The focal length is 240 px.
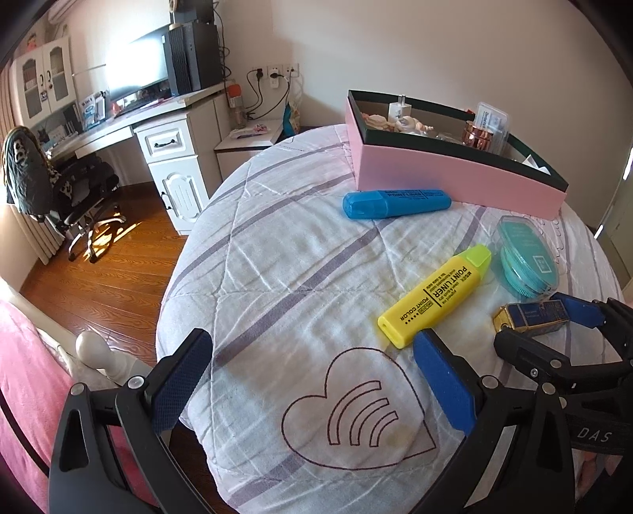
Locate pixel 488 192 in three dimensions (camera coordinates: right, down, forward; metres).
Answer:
(0.182, -0.070, 0.194)

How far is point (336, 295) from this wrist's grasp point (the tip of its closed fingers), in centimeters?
2.1

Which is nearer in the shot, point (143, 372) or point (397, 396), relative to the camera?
point (397, 396)

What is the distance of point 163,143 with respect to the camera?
81.6 centimetres

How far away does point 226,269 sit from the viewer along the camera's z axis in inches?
5.84

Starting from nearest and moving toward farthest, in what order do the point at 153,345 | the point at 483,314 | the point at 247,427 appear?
the point at 247,427, the point at 483,314, the point at 153,345

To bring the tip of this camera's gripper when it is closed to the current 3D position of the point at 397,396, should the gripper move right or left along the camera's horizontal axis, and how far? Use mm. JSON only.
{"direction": "right", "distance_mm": 40}

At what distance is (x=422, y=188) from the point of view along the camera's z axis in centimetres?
20.5

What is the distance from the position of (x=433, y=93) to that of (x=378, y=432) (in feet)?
5.03

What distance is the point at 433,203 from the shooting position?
0.19m

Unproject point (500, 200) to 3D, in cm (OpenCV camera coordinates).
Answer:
(20.3, -6.4, 19.7)

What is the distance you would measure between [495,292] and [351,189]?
149 millimetres

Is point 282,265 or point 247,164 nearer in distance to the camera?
point 282,265

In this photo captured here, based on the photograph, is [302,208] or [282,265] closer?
[282,265]

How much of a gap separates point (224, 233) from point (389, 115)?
0.959ft

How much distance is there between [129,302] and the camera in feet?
3.13

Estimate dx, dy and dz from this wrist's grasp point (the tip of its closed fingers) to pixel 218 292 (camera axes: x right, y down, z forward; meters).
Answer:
(-0.055, -0.015, 0.007)

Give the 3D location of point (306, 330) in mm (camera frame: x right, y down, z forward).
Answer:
(-2, 36, 121)

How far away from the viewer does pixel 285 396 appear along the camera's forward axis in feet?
0.32

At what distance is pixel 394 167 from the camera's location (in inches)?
7.60

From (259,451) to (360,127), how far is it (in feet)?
0.81

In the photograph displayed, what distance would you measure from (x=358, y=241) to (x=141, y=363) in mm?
457

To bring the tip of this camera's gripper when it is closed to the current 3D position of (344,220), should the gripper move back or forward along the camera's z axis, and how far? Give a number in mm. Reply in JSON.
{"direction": "forward", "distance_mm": 49}

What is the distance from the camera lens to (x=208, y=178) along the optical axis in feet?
3.31

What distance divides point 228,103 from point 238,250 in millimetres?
1267

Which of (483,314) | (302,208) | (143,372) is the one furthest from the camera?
(143,372)

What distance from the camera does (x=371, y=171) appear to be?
0.20m
